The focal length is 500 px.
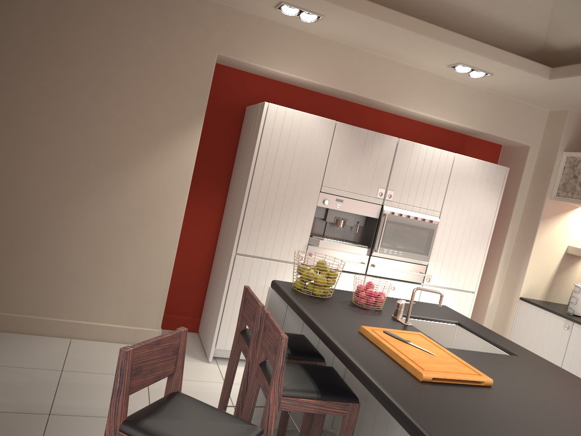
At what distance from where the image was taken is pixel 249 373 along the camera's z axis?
108 inches

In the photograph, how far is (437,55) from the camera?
433 cm

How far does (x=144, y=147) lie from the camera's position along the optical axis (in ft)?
13.7

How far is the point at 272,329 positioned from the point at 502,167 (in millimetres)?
3435

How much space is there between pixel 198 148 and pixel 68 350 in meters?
2.06

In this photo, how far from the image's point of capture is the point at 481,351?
3.09 meters

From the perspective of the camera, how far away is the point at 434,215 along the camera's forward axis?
478 centimetres

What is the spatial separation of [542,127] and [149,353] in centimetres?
496

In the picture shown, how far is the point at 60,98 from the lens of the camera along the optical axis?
3.95 meters

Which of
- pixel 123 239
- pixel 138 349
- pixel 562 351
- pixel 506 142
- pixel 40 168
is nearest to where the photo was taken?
pixel 138 349

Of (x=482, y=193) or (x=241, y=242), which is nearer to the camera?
(x=241, y=242)

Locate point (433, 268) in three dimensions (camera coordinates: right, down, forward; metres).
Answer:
(1.39, 0.52, 4.87)

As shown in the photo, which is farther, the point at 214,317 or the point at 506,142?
the point at 506,142

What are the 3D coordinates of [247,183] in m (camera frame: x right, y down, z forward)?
(-0.36, -0.27, 4.20)

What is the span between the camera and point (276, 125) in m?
4.19

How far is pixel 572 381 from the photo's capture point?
8.45ft

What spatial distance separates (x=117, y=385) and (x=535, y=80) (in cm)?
420

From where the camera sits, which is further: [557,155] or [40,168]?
[557,155]

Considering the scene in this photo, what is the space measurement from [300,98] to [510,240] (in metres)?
2.75

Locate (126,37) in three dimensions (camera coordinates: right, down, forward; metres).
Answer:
(-1.31, -1.42, 4.02)

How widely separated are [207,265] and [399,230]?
1878 millimetres

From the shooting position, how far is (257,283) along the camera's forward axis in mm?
4347

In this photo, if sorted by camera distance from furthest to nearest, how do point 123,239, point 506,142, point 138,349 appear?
point 506,142, point 123,239, point 138,349
